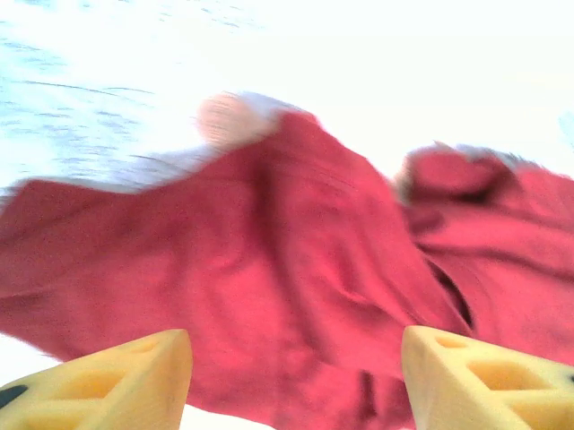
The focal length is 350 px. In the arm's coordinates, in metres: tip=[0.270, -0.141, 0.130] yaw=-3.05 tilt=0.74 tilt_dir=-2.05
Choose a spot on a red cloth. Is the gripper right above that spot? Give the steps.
Red cloth: at (283, 253)
Where the gripper would land: (208, 306)
Error right in the image ≈ 0.036 m
Error up in the image ≈ 0.028 m
Image right, in the arm's axes = (cos(yaw), sin(yaw)) = (cos(-3.05), sin(-3.05)) = (-0.996, -0.091)
Image up, in the arm's axes = (-sin(yaw), cos(yaw)) = (0.091, -0.996)
Move = error right * image right + error up * image up = 0.036 * (-0.996, -0.091) + 0.028 * (0.091, -0.996) = (-0.033, -0.031) m
Goal = tip + move = (0.270, -0.141) + (-0.033, -0.031) = (0.237, -0.172) m
Length of the move = sqrt((-0.033)^2 + (-0.031)^2) = 0.045 m
Lined up (within 0.02 m)? 0.045 >= 0.02, so no
